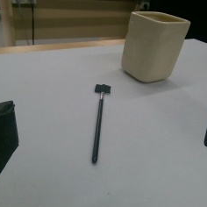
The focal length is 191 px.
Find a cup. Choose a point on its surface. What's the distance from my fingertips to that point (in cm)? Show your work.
Where the fingertips would meet: at (108, 108), depth ≈ 11.2 cm
Cup: at (153, 45), depth ≈ 30.4 cm
Ahead = object depth − fingertip depth = 30.4 − 11.2 = 19.2 cm
Right of the fingertips ≈ 9.0 cm
Down from the fingertips ≈ -9.7 cm
Total distance = √(ahead² + right² + down²) = √(19.2² + 9.0² + (-9.7)²) = 23.3 cm
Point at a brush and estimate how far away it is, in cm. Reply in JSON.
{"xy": [98, 120], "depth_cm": 24.4}
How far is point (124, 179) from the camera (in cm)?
18.4
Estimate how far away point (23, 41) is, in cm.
157.8
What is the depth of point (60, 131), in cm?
22.7
